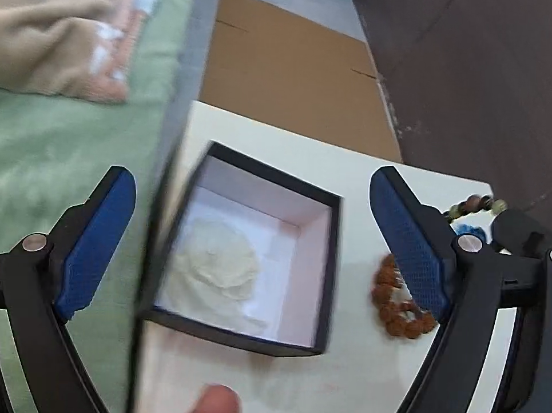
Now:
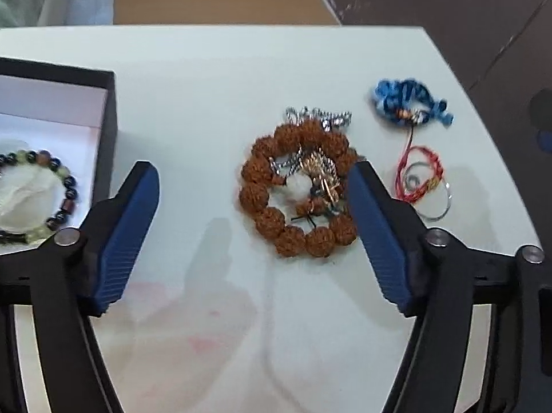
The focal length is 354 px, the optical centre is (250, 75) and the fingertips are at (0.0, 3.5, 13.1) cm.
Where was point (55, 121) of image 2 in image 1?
[254, 209]
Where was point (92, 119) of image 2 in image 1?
[290, 217]
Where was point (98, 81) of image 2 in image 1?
[324, 200]
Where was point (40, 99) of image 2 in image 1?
[261, 195]
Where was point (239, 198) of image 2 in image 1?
[371, 293]
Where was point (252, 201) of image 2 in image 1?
[377, 296]
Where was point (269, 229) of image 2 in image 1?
[389, 316]
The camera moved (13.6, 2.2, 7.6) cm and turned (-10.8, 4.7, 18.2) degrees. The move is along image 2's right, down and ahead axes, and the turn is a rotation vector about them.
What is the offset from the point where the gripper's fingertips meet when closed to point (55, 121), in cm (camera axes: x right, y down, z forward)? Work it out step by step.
Same point in image 1: (254, 209)
Lens distortion: too large to triangulate
Depth by eye: about 20.6 cm
Right of the camera: about -12.8 cm
Down from the camera: about 3.0 cm
Offset = (right, down, depth) - fingertips = (-12.8, 3.0, 20.6) - (0.0, 3.5, 13.1) = (-12.8, -0.5, 7.5) cm
Would the fingertips close on that exact spot? no
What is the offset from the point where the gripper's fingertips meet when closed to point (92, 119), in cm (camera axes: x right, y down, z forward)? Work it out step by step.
Same point in image 1: (290, 217)
Lens distortion: too large to triangulate
Depth by eye: about 20.6 cm
Right of the camera: about -9.9 cm
Down from the camera: about 2.8 cm
Offset = (right, down, depth) - fingertips = (-9.9, 2.8, 20.6) - (0.0, 3.5, 13.1) = (-9.9, -0.7, 7.5) cm
Would the fingertips close on that exact spot? no
